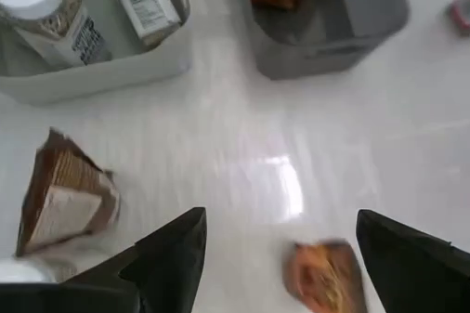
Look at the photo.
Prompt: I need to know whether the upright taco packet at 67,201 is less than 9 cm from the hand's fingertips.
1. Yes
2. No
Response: 2. No

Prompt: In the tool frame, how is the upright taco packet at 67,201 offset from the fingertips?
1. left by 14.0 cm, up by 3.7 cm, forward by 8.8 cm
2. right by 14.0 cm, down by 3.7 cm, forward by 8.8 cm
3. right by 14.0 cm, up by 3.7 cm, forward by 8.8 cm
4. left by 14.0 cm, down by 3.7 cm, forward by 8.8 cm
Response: 4. left by 14.0 cm, down by 3.7 cm, forward by 8.8 cm

